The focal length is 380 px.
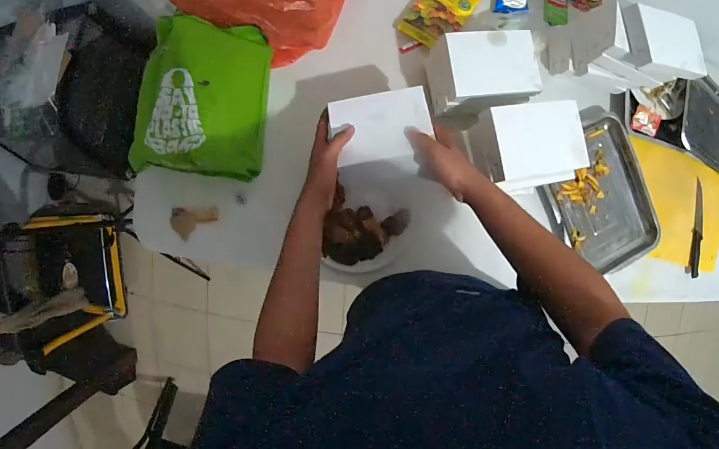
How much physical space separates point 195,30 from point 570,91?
833 mm

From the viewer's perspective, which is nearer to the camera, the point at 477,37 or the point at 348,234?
the point at 477,37

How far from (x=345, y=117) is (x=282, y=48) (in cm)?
24.1

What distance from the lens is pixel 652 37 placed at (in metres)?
0.441

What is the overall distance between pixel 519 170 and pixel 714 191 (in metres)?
0.755

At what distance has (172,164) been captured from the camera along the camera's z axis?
0.654 meters

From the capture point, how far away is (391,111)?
0.584 meters

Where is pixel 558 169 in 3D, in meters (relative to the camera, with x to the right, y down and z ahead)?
(0.318, -0.089, 0.545)

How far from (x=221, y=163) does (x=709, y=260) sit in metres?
1.260

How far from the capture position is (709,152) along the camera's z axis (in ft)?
2.257

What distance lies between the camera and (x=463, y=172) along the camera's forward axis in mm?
511

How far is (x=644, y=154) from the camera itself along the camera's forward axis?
28.23 inches

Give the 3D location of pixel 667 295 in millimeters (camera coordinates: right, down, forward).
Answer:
(763, 196, 713)

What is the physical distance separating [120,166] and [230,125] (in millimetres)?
617

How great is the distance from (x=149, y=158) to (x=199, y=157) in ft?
0.350

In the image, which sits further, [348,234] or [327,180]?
[348,234]

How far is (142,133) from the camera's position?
2.059 feet

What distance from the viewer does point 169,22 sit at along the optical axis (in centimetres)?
59.7

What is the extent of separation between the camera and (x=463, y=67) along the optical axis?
0.584 m

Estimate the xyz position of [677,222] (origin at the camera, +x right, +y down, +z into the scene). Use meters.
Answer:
(0.812, 0.005, 0.725)
